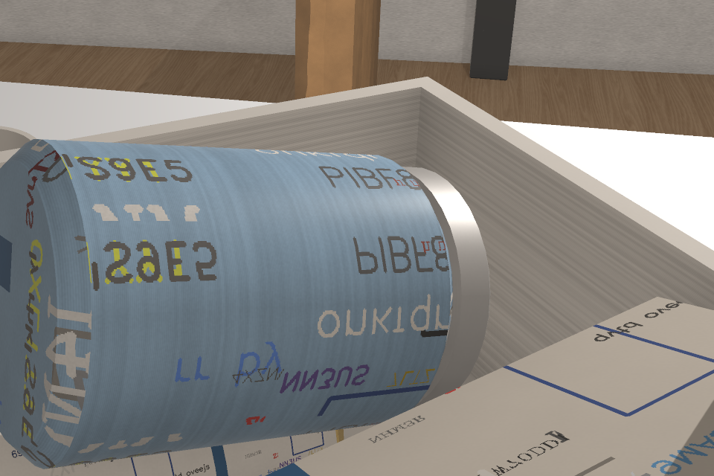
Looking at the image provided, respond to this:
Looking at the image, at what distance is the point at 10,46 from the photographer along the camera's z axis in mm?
2876

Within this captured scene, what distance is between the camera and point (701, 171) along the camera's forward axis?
65.9cm

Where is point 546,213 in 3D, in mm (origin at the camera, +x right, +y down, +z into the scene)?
(71, -9, 383)

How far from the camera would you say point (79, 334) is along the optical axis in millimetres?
236

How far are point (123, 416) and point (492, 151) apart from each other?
0.206m

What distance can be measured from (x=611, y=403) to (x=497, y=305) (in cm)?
17.7

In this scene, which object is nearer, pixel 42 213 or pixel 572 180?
pixel 42 213

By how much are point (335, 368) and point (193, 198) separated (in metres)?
0.060

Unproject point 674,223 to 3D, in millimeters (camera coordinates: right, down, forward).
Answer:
(185, -8, 597)

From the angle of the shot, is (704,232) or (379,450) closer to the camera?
(379,450)

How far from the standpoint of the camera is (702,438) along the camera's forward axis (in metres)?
0.224

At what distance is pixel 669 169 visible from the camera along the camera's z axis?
660 millimetres

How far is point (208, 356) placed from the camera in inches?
10.00

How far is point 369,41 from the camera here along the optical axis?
209.5cm

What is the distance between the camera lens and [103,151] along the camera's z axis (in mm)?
263

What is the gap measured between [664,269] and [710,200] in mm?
313

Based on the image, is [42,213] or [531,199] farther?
[531,199]
